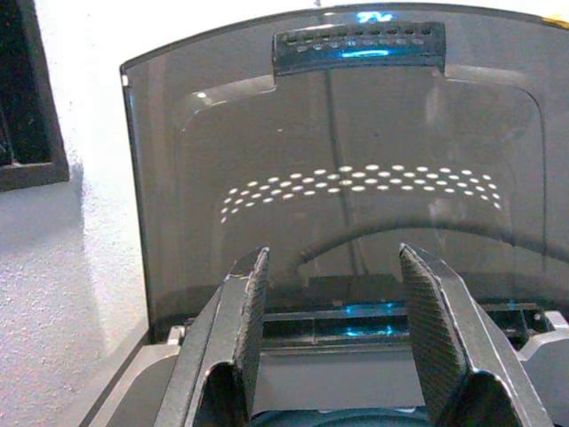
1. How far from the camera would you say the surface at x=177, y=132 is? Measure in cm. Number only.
31.6
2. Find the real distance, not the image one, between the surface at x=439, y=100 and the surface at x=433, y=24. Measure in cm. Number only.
6.1
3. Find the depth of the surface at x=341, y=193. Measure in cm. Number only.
33.2
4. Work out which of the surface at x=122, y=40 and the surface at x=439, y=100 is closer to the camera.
surface at x=439, y=100
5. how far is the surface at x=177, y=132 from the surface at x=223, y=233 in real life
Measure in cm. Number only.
9.9
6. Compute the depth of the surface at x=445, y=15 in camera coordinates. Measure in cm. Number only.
29.4
